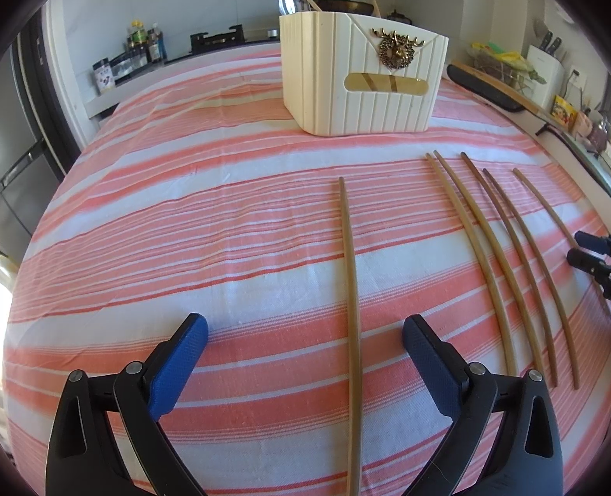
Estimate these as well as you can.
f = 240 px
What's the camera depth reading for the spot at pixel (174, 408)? 8.1 cm.
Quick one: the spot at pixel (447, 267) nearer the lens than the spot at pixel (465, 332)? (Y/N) N.
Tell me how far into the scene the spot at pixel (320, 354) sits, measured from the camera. 10.1 cm.
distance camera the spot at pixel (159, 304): 11.3 cm.
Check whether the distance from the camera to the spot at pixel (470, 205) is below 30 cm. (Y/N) Y.
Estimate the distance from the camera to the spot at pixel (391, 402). 8.6 cm.
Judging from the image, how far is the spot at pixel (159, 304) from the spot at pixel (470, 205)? 22.6 cm.
